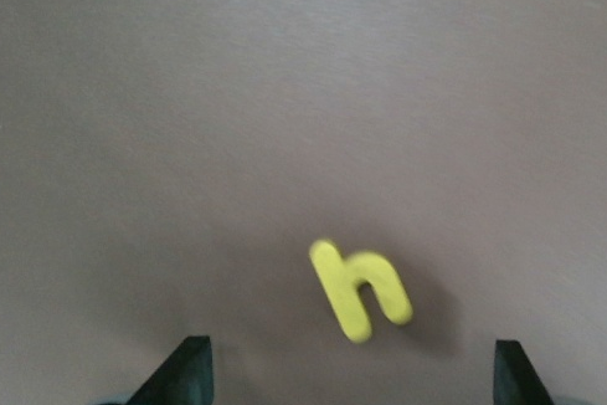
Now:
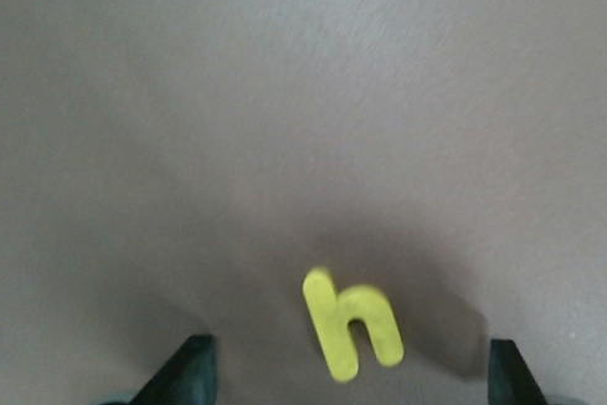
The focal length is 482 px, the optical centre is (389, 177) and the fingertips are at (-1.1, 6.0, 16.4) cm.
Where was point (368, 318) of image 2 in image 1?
[375, 280]
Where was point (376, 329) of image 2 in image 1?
[384, 290]
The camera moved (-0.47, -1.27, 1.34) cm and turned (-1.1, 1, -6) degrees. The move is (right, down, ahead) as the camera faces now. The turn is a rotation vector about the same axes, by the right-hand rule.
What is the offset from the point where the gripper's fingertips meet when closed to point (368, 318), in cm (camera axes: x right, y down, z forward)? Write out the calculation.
Same point in image 1: (375, 280)
Lens distortion: small
Corrected for the turn = (375, 280) rotated by (1.1, -1, 6) degrees = (356, 268)
Disparity in y = 268 - 318 = -50 px
Pixels from centre = 268 - 177 = 91 px
Depth = (focal length × move down - pixels from centre × move ahead) / disparity = (482 × (-1.27) - 91 × 1.34) / (-50) = (-612.14 - 121.94) / (-50) = -734.08 / (-50) = 14.7 cm
Right of the camera = (x - centre x) × depth / focal length = (368 - 389) × 14.7 / 482 = -0.6 cm
Down from the camera = (y - centre y) × depth / focal length = (318 - 177) × 14.7 / 482 = 4.3 cm
Offset = (right, down, depth) - fingertips = (-0.6, 4.3, 14.7) - (-1.1, 6.0, 16.4) = (0.5, -1.7, -1.7) cm
If I closed now, would that point be between the fingertips? no
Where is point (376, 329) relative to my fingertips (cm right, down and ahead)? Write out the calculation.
Same point in image 1: (384, 290)
Lens distortion: small
Corrected for the turn = (384, 290) rotated by (1.1, -1, 6) degrees = (364, 279)
Disparity in y = 279 - 329 = -50 px
Pixels from centre = 279 - 177 = 102 px
Depth = (focal length × move down - pixels from centre × move ahead) / disparity = (482 × (-1.27) - 102 × 1.34) / (-50) = (-612.14 - 136.68) / (-50) = -748.82 / (-50) = 15.0 cm
Right of the camera = (x - centre x) × depth / focal length = (376 - 389) × 15.0 / 482 = -0.4 cm
Down from the camera = (y - centre y) × depth / focal length = (329 - 177) × 15.0 / 482 = 4.7 cm
Offset = (right, down, depth) - fingertips = (-0.4, 4.7, 15.0) - (-1.1, 6.0, 16.4) = (0.7, -1.3, -1.4) cm
If I closed now, would that point be between the fingertips? maybe
